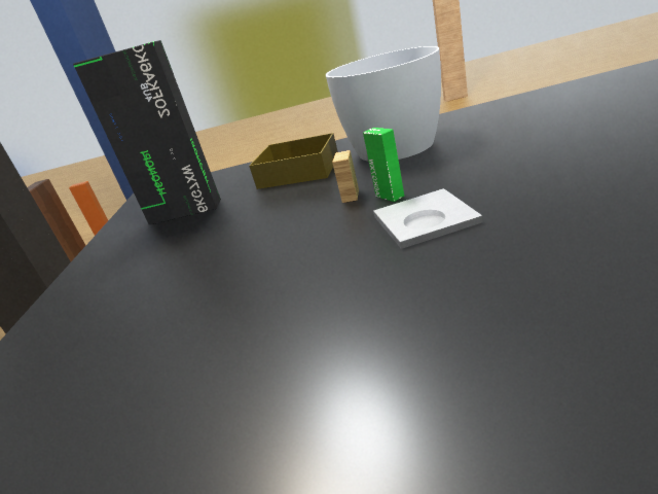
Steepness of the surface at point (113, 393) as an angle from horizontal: 0 deg
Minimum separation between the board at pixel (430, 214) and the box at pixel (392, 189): 2.3 centimetres
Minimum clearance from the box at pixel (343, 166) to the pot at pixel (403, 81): 8.2 centimetres
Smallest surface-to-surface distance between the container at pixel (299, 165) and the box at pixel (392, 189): 12.3 centimetres
